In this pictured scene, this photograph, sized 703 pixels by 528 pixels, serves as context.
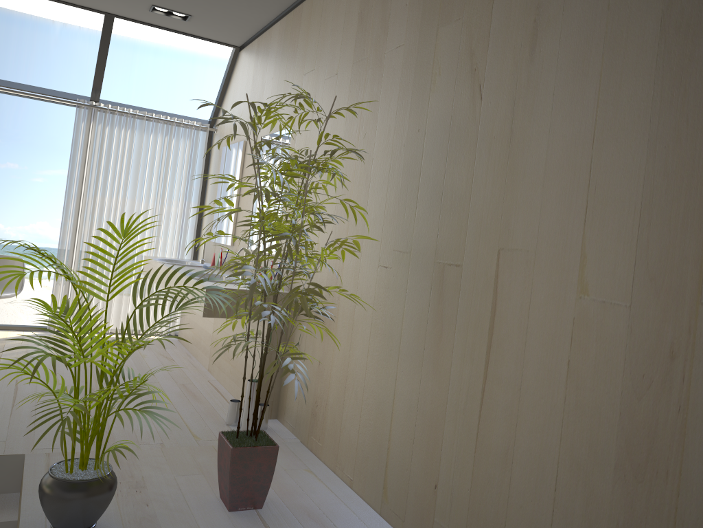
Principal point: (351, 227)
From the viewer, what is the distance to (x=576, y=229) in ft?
5.93

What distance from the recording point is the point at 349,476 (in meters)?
2.84

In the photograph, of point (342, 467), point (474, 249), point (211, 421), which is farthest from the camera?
point (211, 421)

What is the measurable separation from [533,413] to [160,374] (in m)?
3.28

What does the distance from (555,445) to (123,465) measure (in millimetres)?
1947

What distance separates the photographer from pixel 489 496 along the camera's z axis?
6.56 ft

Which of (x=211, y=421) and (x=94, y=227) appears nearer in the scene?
(x=211, y=421)

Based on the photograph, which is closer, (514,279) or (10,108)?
(514,279)

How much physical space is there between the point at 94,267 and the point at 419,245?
13.0 feet

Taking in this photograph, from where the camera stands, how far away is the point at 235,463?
7.90 feet

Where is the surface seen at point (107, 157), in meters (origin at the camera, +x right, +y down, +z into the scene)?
(-2.23, -0.64, 5.55)

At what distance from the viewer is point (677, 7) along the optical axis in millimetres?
1595

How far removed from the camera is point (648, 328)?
1561mm

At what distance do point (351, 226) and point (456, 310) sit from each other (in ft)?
3.26

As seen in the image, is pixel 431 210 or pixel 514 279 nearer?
pixel 514 279

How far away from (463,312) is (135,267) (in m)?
1.21

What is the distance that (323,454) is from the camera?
3101 mm

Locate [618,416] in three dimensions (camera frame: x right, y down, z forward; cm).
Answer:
(71, 50, 161)

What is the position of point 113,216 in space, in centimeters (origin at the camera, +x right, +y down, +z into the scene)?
(-220, -10, 561)

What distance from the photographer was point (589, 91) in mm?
1825

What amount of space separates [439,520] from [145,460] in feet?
4.68

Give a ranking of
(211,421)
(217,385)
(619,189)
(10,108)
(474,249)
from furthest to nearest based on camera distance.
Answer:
(10,108), (217,385), (211,421), (474,249), (619,189)

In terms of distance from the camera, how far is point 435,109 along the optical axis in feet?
8.39
